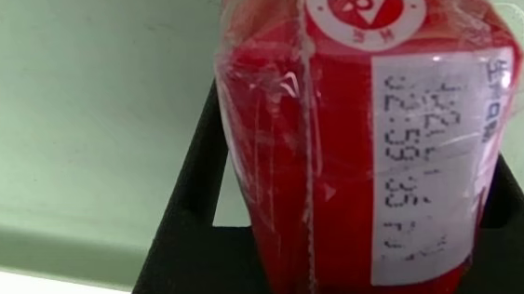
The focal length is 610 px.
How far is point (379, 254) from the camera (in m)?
0.067
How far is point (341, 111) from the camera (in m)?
0.059
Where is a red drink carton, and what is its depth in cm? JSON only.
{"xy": [366, 145], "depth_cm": 6.1}
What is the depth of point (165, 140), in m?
0.178
